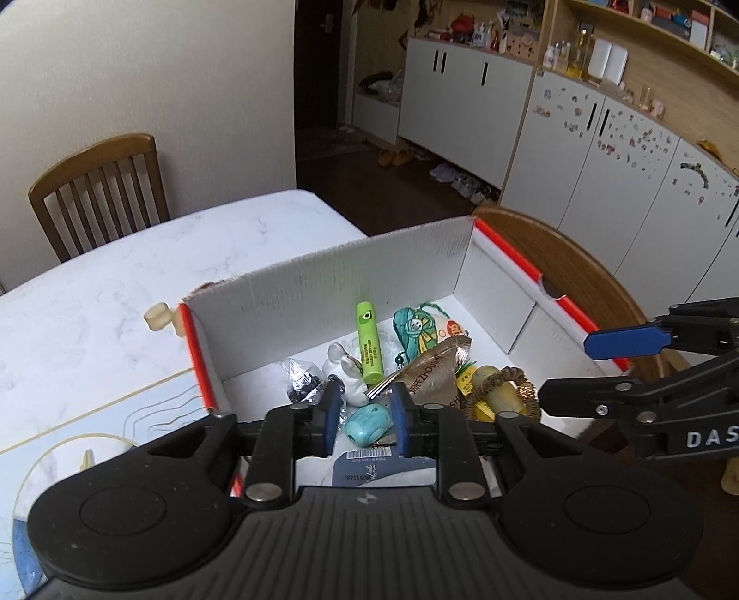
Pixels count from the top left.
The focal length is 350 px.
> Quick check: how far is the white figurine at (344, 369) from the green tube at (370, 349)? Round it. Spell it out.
one inch
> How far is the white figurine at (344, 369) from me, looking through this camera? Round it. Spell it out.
eleven inches
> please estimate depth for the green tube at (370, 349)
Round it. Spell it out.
eleven inches
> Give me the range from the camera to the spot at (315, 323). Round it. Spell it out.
twelve inches
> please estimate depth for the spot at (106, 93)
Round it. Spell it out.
twenty-six inches
